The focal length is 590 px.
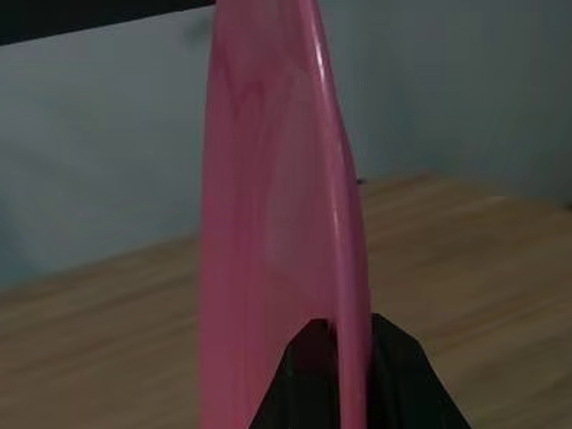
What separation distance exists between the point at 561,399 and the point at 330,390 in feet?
0.81

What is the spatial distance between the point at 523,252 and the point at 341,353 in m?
0.42

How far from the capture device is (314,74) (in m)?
0.08

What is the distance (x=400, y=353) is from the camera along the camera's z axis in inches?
3.27

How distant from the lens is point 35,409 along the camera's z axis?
36.3cm

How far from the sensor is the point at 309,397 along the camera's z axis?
0.08 m

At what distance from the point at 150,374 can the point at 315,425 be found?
0.33 meters

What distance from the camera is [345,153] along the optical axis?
77 mm

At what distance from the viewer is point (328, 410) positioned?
0.07m

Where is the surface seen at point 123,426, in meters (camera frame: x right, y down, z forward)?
(-0.093, 0.121, 0.324)

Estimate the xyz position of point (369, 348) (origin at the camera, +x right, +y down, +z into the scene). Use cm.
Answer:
(1.1, 1.8, 7.6)

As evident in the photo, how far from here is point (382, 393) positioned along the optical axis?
7.6 centimetres

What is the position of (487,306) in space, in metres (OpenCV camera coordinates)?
(0.133, 0.061, 0.384)

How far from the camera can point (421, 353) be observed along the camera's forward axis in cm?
8.4

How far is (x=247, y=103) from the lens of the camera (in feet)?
0.55
